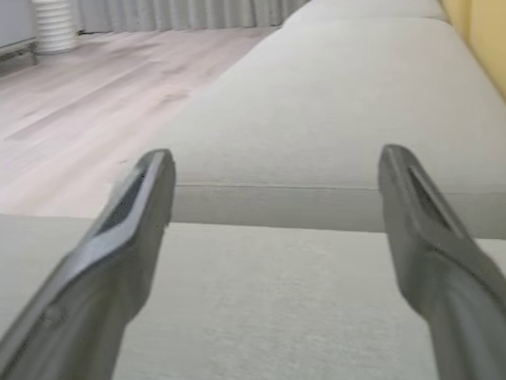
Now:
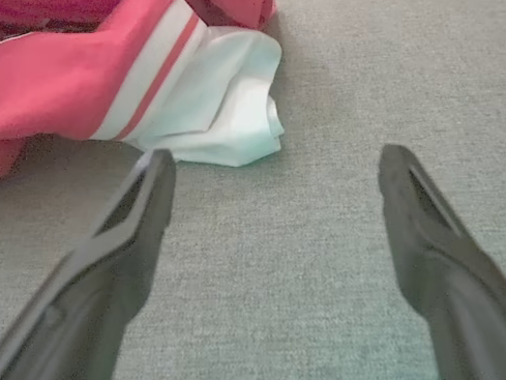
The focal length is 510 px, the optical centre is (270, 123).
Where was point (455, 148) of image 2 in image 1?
out of view
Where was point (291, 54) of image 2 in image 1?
hidden
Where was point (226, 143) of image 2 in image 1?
out of view
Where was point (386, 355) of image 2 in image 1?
out of view
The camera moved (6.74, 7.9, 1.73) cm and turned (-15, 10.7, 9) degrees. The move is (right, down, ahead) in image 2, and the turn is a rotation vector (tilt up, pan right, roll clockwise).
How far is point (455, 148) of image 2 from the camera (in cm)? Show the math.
Same point in image 1: out of view, so can't triangulate
Estimated depth ~ 20.5 cm
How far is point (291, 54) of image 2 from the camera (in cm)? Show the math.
Same point in image 1: hidden, so can't triangulate
Estimated depth ~ 28.0 cm
